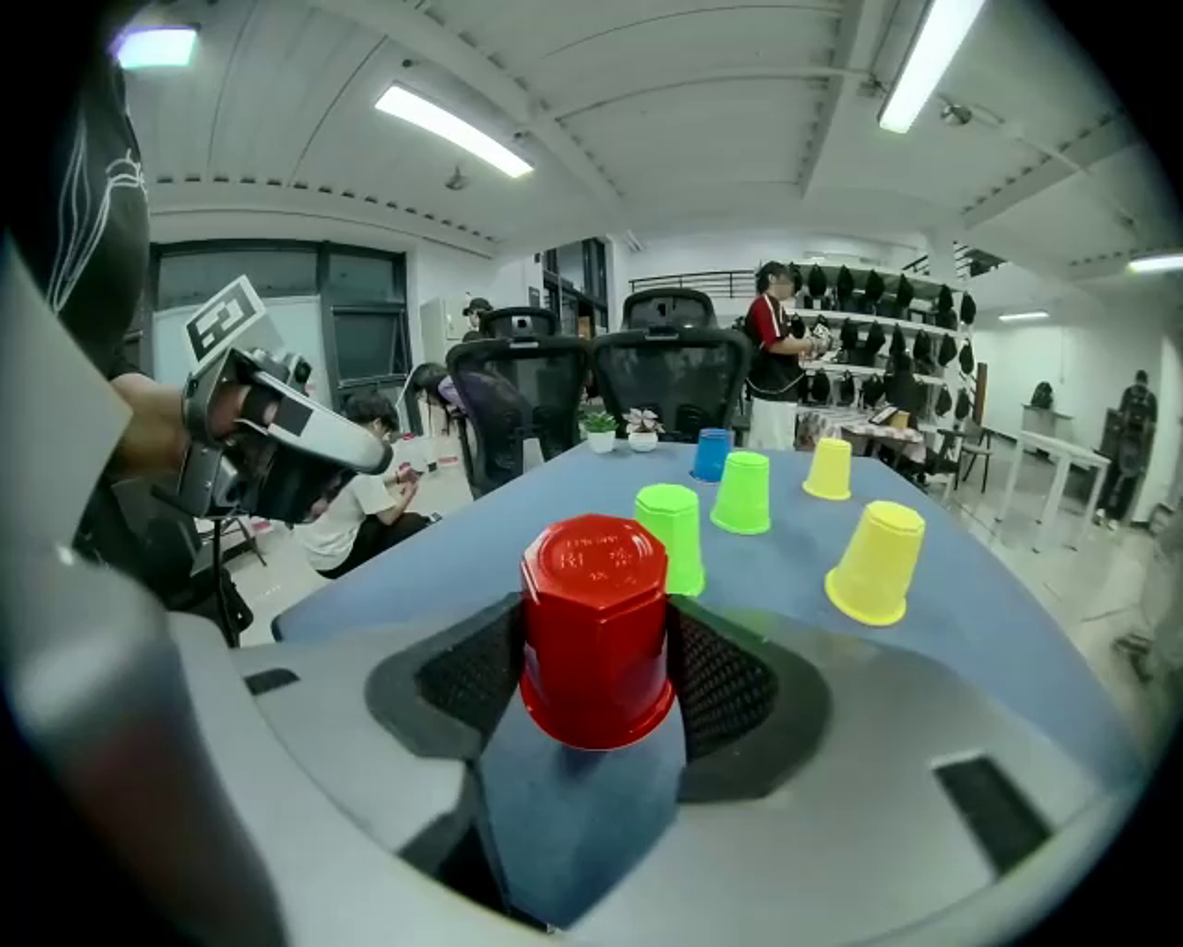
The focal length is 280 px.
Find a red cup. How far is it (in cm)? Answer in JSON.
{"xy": [597, 688], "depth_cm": 7.6}
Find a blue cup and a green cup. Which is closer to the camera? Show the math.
Blue cup: pixel (712, 439), depth ≈ 42.3 cm
Green cup: pixel (742, 504), depth ≈ 28.8 cm
Depths: 28.8 < 42.3
Answer: green cup
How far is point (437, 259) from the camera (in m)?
2.594
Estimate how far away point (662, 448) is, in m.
0.623
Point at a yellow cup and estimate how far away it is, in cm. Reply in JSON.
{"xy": [827, 481], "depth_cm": 33.9}
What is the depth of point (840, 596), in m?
0.171
